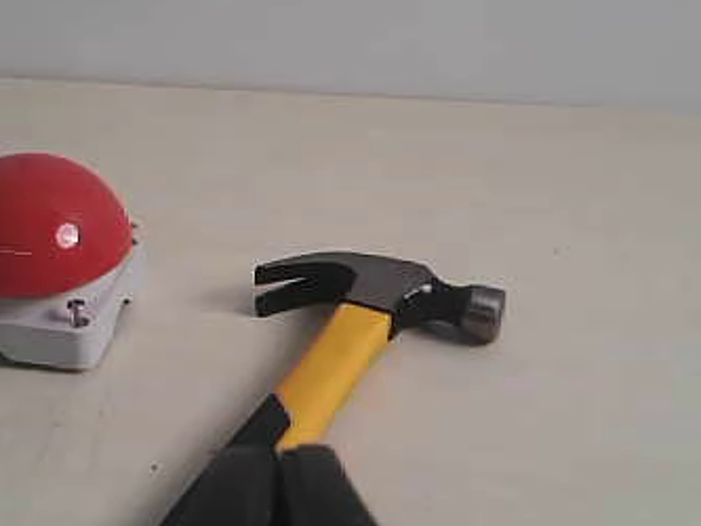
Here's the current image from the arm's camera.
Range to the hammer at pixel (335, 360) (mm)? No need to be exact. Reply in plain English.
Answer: About 401 mm from the camera.
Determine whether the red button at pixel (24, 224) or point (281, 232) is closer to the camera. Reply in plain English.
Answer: The red button at pixel (24, 224) is closest.
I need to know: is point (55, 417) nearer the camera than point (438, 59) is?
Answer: yep
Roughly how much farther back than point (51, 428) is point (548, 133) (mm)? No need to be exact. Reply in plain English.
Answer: Looks like 238 mm.
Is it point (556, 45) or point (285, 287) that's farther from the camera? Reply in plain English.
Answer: The more distant is point (556, 45).
